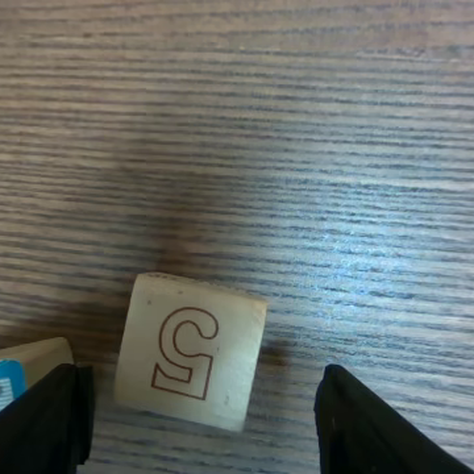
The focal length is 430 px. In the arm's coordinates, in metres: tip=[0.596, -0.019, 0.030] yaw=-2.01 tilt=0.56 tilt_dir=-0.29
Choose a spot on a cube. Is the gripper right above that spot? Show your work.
Cube: at (195, 321)
Spot straight below the gripper: (185, 389)
Error right in the image ≈ 0.003 m
Error up in the image ≈ 0.016 m
Image right, in the arm's axes = (cos(yaw), sin(yaw)) = (cos(-2.01), sin(-2.01)) = (-0.425, -0.905)
Image up, in the arm's axes = (-sin(yaw), cos(yaw)) = (0.905, -0.425)
Move = error right * image right + error up * image up = 0.003 * (-0.425, -0.905) + 0.016 * (0.905, -0.425) = (0.013, -0.010) m
New position = tip + move = (0.596, -0.019) + (0.013, -0.010) = (0.609, -0.029) m
Distance to move = sqrt(0.013^2 + (-0.010)^2) = 0.016 m
Lined up (within 0.02 m)? 0.016 < 0.02, so yes
